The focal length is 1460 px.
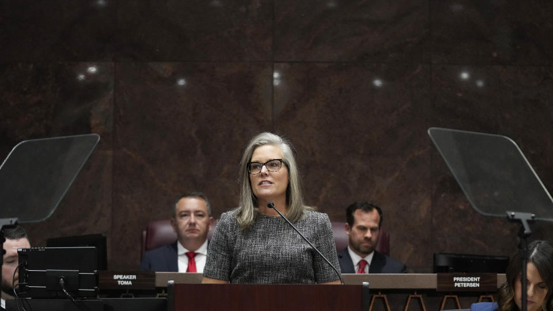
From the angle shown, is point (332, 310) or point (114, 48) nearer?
point (332, 310)

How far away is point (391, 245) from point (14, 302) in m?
6.91

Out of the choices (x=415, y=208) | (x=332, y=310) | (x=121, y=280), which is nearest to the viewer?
(x=332, y=310)

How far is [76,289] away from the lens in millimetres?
4918

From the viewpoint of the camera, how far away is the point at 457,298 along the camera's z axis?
7469 mm

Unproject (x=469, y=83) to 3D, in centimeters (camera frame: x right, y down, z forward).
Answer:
(154, -58, 1162)

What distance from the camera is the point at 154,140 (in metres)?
11.6

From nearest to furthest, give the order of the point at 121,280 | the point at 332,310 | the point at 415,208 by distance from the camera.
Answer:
the point at 332,310 → the point at 121,280 → the point at 415,208

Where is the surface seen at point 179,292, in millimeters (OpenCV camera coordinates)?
(-291, 412, 4363)

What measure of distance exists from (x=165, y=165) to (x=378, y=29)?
2026 mm

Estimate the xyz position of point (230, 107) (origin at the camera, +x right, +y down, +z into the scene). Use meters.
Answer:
(-0.37, -0.39, 11.66)

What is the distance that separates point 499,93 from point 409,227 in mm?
1299

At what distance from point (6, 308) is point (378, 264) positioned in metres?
4.90

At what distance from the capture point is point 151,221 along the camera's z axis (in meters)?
10.9

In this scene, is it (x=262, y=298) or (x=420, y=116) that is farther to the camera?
(x=420, y=116)

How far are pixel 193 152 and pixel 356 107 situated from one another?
1.35 metres

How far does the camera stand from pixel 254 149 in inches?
213

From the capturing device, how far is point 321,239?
17.3ft

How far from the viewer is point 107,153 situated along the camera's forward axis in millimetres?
11578

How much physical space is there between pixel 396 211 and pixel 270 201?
20.6 ft

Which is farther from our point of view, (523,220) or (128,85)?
(128,85)

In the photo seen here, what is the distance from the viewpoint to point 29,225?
450 inches
